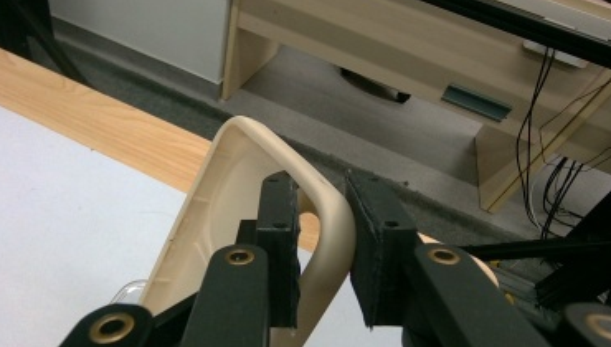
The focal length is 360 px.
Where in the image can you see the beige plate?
(220,220)

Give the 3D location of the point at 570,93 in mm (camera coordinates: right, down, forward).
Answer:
(786, -238, 1100)

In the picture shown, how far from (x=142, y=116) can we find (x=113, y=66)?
1.36 metres

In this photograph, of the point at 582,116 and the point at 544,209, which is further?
the point at 544,209

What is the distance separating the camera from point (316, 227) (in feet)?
1.12

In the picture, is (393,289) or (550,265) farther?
(550,265)

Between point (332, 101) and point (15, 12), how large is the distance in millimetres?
1296

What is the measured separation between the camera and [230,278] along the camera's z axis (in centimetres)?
6.2

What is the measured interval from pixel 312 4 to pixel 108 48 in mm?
954

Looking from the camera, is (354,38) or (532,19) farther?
(354,38)

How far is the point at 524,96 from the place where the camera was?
3.784 ft

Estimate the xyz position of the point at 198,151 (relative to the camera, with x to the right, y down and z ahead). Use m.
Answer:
(-0.114, -0.024, 0.379)

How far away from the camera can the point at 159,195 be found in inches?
11.69

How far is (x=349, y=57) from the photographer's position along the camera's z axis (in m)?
1.26

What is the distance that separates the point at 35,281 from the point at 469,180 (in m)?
1.63

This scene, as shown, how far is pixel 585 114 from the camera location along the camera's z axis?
1118 mm

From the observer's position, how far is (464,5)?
0.77 m

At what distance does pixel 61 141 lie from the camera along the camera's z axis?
12.26 inches
